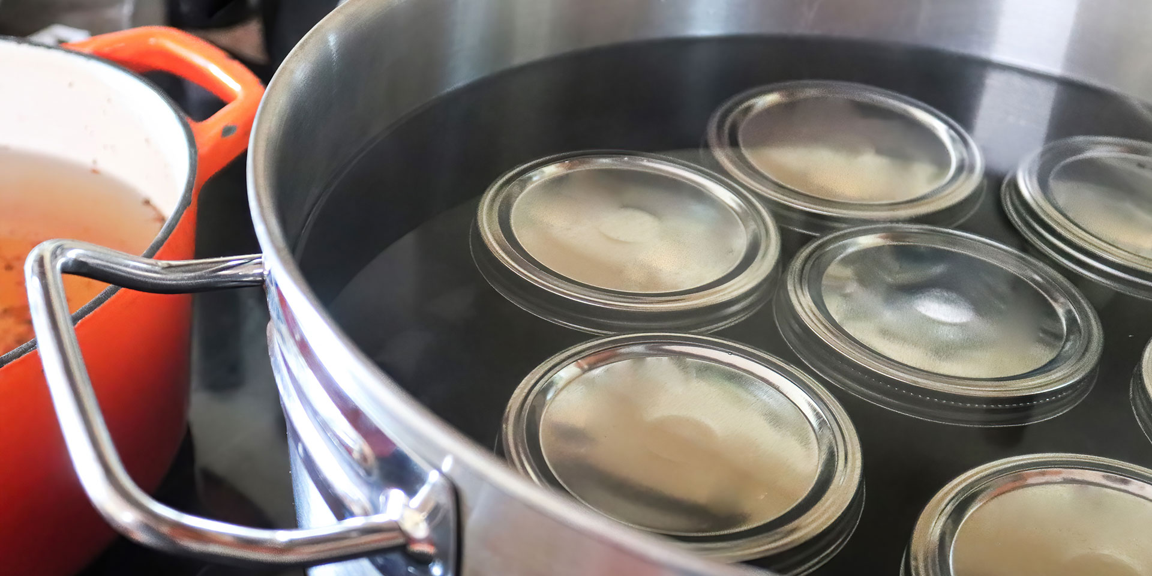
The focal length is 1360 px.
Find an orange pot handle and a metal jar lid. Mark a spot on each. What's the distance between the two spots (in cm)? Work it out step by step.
Orange pot handle: at (195, 71), depth ≈ 36.5 cm
Metal jar lid: at (941, 325), depth ≈ 30.4 cm
Offset in the image plane ≈ 19.6 cm
Depth offset = 36.5 − 30.4 = 6.1 cm
Total distance = √(offset in the image plane² + depth offset²) = √(19.6² + 6.1²) = 20.5 cm
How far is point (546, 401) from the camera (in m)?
0.288
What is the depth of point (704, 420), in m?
0.287
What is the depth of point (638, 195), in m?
0.336
